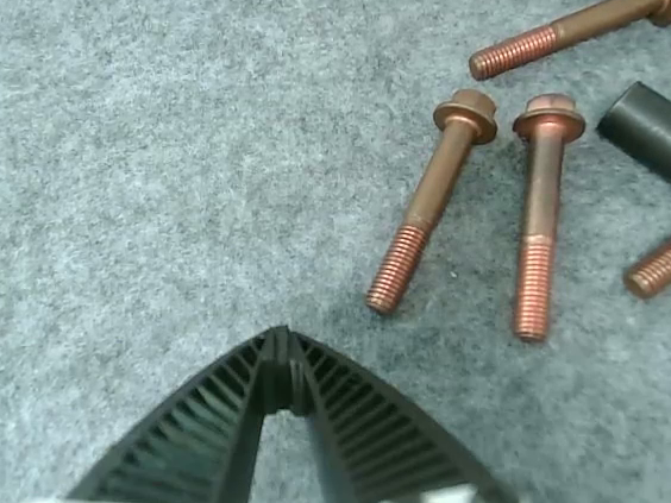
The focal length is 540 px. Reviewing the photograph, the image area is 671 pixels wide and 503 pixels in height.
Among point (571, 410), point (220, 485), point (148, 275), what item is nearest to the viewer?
point (220, 485)

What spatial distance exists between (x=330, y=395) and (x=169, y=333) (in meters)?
0.079

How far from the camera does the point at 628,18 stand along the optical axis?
0.184m

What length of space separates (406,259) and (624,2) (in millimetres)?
116

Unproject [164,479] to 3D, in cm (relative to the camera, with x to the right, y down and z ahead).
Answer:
(-2.6, 3.5, 8.2)

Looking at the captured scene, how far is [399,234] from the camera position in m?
0.162

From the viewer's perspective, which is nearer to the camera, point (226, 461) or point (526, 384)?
point (226, 461)

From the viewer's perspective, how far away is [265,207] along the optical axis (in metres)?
0.178

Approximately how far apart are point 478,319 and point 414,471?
82mm

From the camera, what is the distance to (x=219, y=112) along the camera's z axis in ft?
0.631

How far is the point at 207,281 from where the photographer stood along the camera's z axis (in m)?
0.170

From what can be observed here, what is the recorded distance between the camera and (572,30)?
0.182 metres

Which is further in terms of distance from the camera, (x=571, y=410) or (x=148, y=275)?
(x=148, y=275)

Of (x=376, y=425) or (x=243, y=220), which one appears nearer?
(x=376, y=425)

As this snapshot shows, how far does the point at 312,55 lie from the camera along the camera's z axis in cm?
19.8

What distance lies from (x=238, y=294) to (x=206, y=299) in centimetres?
1.0

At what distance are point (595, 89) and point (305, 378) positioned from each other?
14.3cm

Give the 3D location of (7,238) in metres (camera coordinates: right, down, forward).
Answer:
(-0.112, -0.004, 0.181)

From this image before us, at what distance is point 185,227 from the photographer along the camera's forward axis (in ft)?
0.582

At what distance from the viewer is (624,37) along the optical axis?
0.622 ft

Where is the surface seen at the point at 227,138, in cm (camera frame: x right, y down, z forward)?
(-3.8, -4.0, 18.8)

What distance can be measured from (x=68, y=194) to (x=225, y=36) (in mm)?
83

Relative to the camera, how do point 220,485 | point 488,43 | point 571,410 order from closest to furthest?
point 220,485, point 571,410, point 488,43
